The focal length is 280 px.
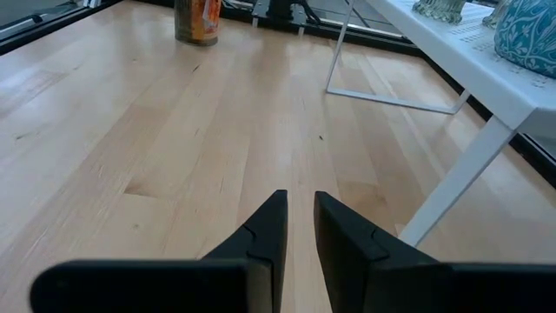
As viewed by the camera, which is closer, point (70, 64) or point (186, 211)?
point (186, 211)

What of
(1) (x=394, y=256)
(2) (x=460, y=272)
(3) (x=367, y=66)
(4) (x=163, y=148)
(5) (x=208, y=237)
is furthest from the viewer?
(3) (x=367, y=66)

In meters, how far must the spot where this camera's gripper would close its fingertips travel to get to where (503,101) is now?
0.097

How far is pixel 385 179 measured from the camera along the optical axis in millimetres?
304

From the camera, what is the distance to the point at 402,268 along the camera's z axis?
0.048 metres

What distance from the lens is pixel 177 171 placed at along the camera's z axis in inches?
10.18

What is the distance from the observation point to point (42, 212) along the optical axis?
20.3cm

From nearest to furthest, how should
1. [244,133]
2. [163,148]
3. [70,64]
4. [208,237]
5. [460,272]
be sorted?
[460,272] → [208,237] → [163,148] → [244,133] → [70,64]

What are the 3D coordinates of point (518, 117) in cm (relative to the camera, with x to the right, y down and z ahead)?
(9.8, -1.5, 11.3)

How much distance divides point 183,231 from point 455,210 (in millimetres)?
264

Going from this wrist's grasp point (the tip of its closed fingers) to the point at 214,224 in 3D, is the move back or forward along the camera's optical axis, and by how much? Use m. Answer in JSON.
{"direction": "forward", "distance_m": 0.114}

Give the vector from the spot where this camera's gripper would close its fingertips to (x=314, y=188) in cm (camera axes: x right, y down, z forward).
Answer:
(2.5, 1.3, 16.5)

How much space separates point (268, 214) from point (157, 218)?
166 mm

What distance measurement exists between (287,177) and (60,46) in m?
0.387

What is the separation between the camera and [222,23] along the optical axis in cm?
60.7

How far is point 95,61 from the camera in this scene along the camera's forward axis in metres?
0.388

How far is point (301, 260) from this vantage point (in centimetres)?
21.2

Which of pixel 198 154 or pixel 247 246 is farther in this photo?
pixel 198 154

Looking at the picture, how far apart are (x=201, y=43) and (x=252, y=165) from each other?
31.2 cm

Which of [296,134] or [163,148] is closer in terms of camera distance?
[163,148]

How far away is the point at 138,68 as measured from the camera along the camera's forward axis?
1.289 feet

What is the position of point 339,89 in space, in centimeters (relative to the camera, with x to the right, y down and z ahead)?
(10.0, -10.8, 45.5)

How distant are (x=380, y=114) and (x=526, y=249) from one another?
0.231 m

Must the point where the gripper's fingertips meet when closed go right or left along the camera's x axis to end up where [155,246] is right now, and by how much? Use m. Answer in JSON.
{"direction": "left", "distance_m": 0.097}

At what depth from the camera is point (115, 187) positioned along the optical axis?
9.15 inches

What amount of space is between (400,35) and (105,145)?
74.5 centimetres

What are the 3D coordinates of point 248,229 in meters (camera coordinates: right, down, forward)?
(-0.007, 0.019, 0.073)
